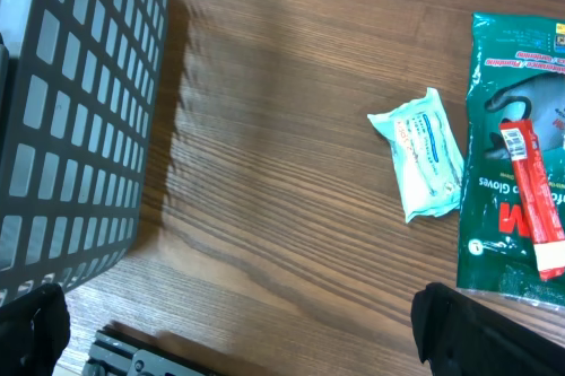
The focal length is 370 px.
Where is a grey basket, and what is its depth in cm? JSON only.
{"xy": [40, 200], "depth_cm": 20.3}
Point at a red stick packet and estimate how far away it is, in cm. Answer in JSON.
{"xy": [553, 252], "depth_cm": 34.3}
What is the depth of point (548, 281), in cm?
34.4
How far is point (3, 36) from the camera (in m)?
0.167
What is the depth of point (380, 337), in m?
0.372
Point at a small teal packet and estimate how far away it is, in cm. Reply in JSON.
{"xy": [415, 128], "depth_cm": 36.2}
